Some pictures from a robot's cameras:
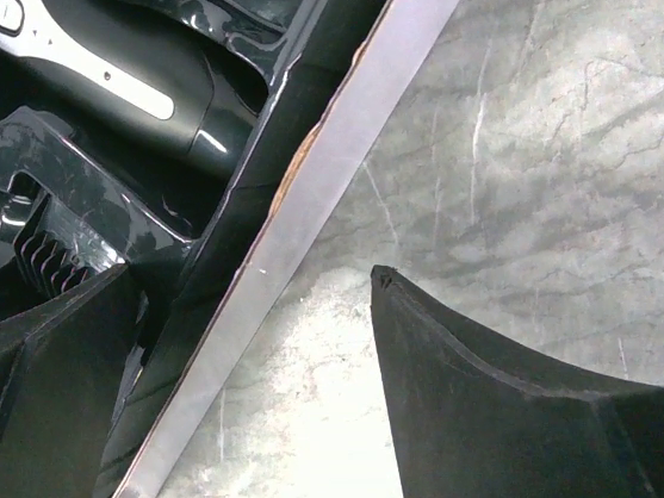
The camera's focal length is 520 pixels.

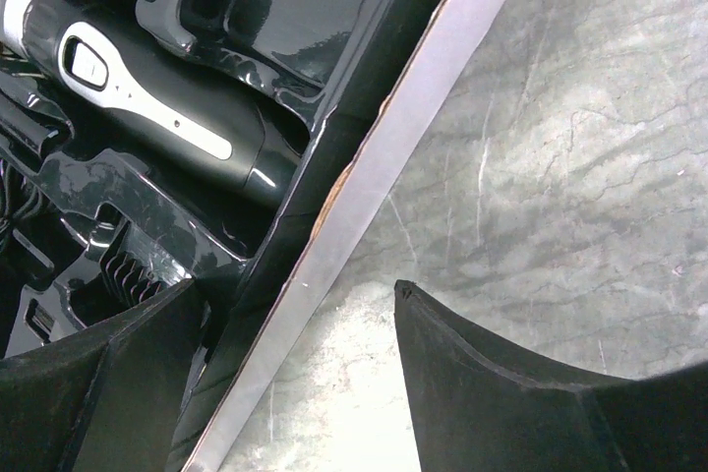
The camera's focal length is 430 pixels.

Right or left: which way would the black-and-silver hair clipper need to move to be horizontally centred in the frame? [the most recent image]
Right
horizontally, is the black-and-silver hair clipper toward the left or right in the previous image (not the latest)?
Left
